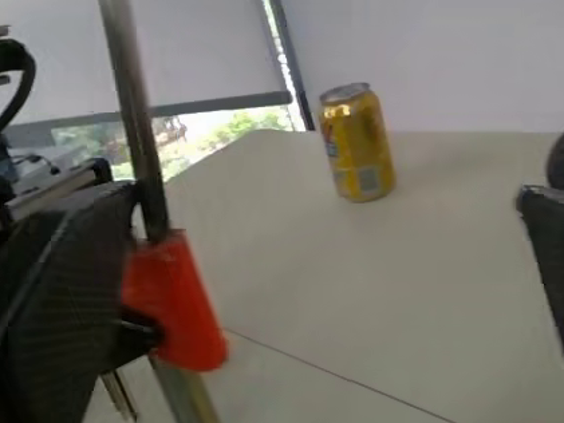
Let me know whether the spot at <248, 60> is farther from the camera than 2 metres. Write 1 for yes and 0 for no.
Answer:
0
If I'm looking through this camera, how far away is the spot at <314, 90>?
Answer:
Its depth is about 0.983 metres.
distance camera the spot at <324, 193>
Answer:
The spot at <324, 193> sits about 0.606 metres away.
